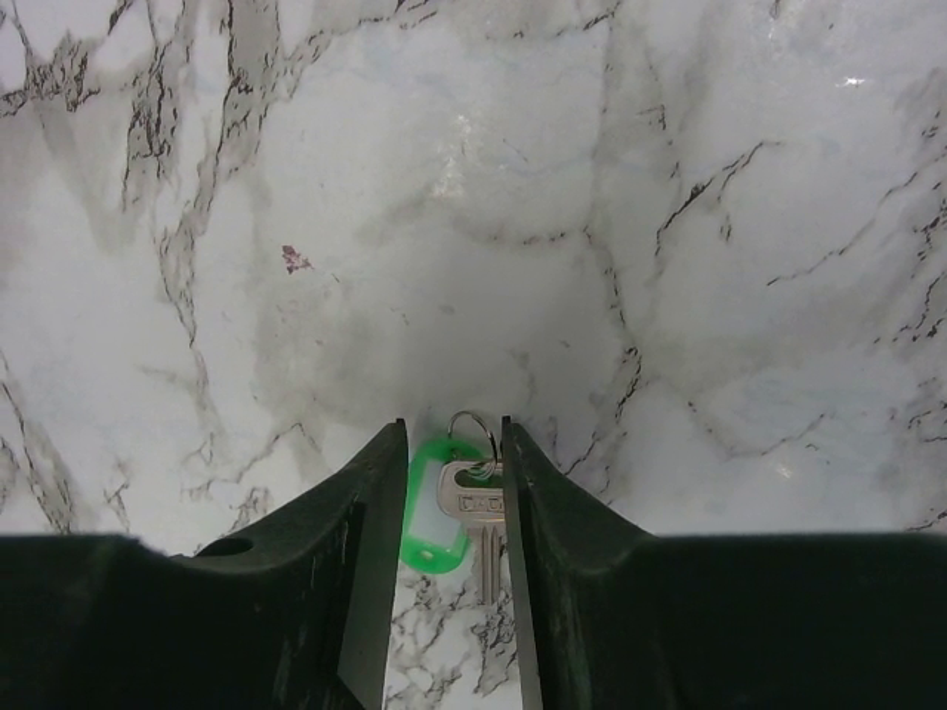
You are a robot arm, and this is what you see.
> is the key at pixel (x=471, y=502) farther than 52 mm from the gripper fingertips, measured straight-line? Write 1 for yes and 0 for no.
0
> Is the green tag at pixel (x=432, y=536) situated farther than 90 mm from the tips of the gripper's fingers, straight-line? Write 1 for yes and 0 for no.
0
